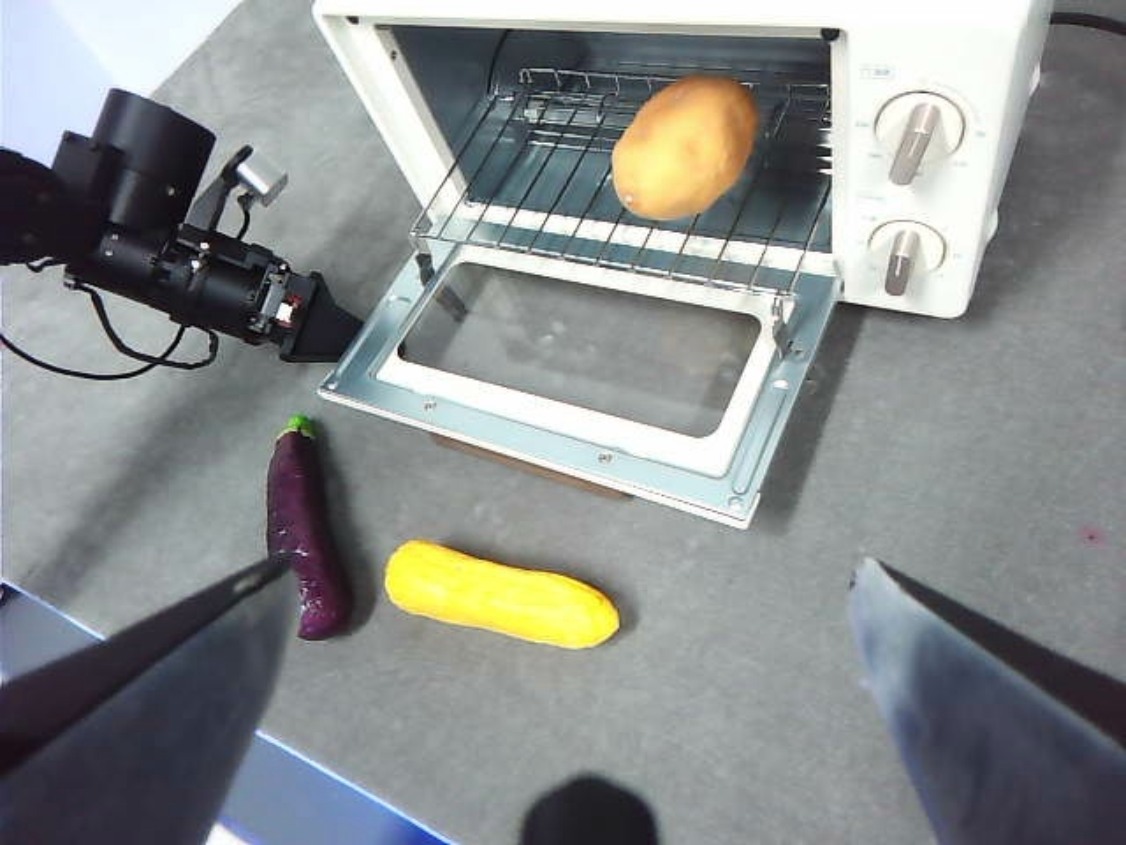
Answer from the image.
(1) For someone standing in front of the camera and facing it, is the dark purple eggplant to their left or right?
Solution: right
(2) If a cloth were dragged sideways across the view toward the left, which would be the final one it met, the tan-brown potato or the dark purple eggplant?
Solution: the dark purple eggplant
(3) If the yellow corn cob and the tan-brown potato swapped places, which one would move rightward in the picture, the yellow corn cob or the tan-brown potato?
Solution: the yellow corn cob
